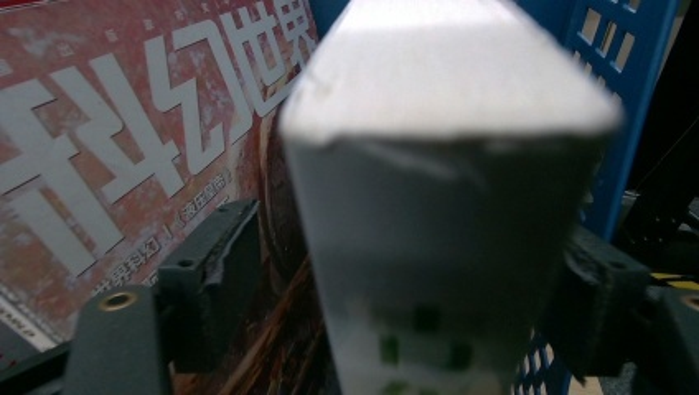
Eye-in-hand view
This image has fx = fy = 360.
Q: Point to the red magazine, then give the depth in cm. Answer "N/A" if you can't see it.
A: (124,148), 9.3 cm
